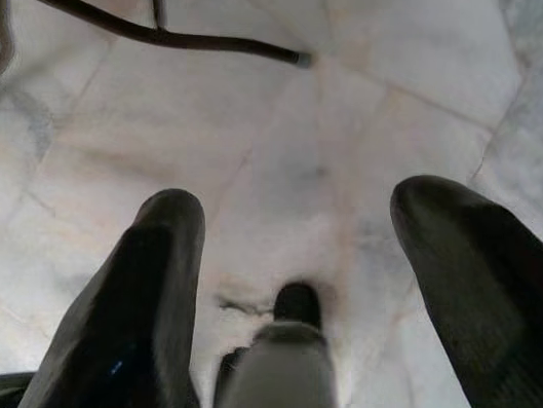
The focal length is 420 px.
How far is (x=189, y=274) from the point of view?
82 mm

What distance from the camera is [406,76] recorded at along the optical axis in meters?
0.644

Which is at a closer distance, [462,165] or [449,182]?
[449,182]

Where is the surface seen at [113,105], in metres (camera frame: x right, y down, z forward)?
(-0.271, -0.168, 0.697)

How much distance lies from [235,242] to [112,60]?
15.18 inches

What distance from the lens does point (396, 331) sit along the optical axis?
2.014ft

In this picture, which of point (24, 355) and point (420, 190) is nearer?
point (420, 190)

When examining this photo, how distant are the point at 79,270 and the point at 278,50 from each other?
18.62 inches

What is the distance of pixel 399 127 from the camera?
638 mm

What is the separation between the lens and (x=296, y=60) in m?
0.636

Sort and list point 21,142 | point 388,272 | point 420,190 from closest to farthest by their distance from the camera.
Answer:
1. point 420,190
2. point 388,272
3. point 21,142

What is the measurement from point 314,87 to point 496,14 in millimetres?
296

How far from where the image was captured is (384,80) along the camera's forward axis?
2.124 ft

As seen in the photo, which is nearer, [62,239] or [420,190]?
[420,190]

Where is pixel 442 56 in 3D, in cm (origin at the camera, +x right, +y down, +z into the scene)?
(26.3, -22.7, 64.3)

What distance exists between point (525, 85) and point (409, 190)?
0.655m

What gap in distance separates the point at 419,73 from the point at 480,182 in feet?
0.614

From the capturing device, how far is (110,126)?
27.28 inches

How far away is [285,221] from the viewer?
0.643 meters

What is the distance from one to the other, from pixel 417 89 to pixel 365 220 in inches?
8.48

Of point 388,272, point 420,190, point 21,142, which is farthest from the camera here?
point 21,142

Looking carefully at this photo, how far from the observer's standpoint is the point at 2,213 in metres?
0.706

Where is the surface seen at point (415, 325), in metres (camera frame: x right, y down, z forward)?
(0.205, 0.173, 0.612)
